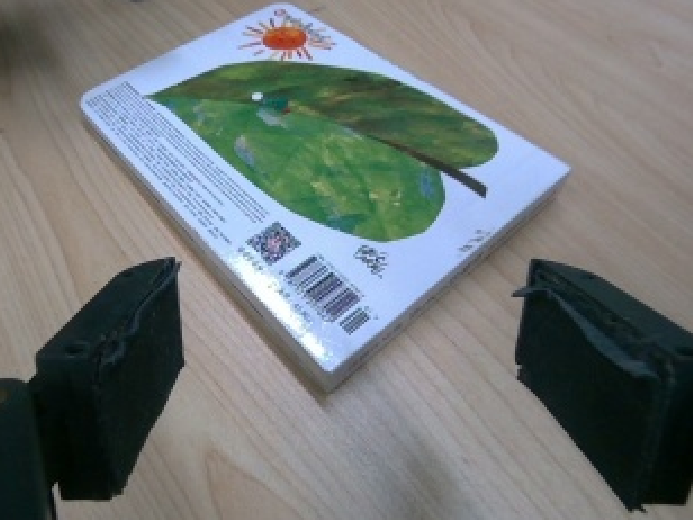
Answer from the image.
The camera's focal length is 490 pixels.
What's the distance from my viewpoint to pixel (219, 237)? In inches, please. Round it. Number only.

7

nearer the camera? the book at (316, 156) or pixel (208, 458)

pixel (208, 458)

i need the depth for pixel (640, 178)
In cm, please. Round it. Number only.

22

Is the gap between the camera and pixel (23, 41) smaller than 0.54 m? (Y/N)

Y

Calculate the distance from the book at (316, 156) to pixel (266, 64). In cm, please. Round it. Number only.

7

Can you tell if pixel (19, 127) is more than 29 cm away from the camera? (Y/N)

N

